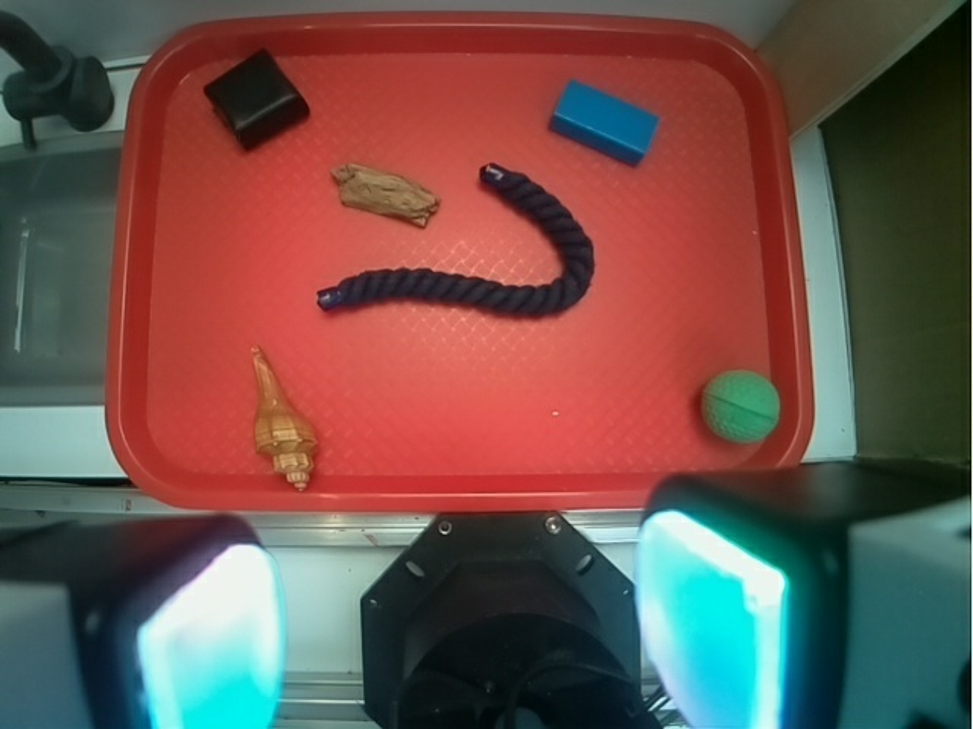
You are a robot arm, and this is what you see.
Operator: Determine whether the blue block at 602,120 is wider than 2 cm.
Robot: yes
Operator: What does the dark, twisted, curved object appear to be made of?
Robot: Twisted fibre or rope
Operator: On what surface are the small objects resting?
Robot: A red, textured tray
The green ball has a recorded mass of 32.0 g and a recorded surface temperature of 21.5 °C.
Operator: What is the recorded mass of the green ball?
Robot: The recorded mass of the green ball is 32.0 g.
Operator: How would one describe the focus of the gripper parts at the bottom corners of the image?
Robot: The gripper parts at the bottom corners appear blurred and out of focus.
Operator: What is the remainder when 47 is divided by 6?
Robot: Five
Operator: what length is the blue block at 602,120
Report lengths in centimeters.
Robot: 6.2 cm, roughly.
